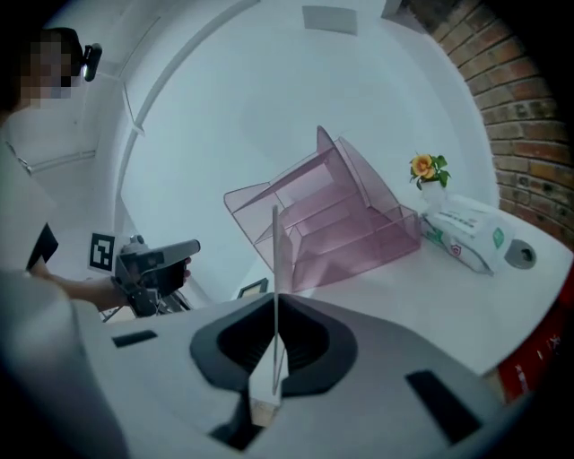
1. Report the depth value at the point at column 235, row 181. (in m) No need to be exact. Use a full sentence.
The distance between the lens and the point at column 235, row 181 is 0.63 metres.
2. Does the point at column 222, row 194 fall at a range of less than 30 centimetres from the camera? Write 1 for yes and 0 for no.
0
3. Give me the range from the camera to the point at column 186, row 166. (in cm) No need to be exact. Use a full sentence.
In this image, the depth of the point at column 186, row 166 is roughly 66 centimetres.
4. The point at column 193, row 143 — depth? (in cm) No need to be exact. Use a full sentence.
The depth of the point at column 193, row 143 is 59 centimetres.
